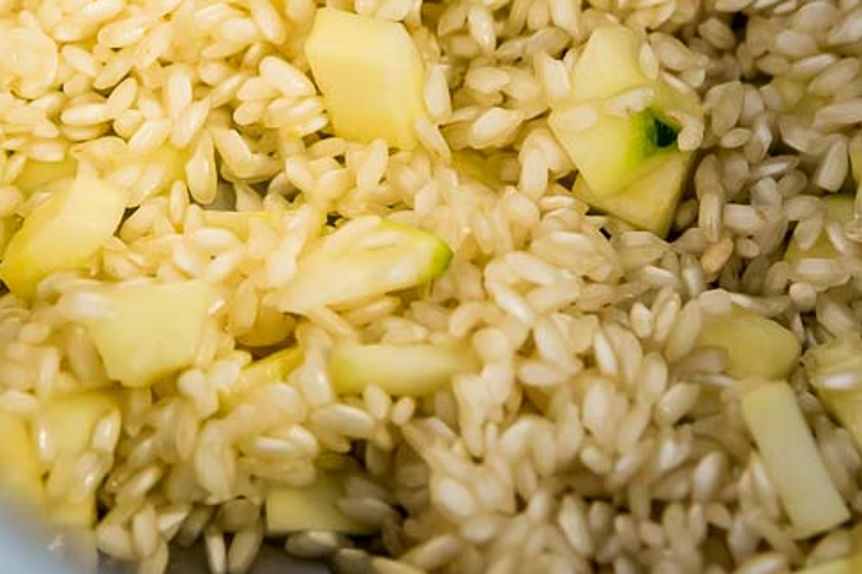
### Could you tell me how far apart the yellow zucchini piece seen at column 364, row 265 and the point at column 735, row 85 really are in cm? No need to be exact.
roughly 6 cm

### how far away is the yellow zucchini piece seen at column 364, row 265 from the camera in this shot
Measure in cm. No need to be exact.
roughly 28 cm

### How far from the camera would you say the point at column 525, row 338 is in cm? No need to be exact.
roughly 28 cm

### Give me the depth of the point at column 371, row 336. Measure in cm. No need to be exact.
roughly 29 cm

### Where along the depth axis is the point at column 735, row 85, counting from the camera in cm? No need to be exact.
roughly 31 cm

### In three-dimensional space, how far apart are the point at column 371, row 336 and the point at column 37, row 6 in cm? No need to be exact.
roughly 6 cm

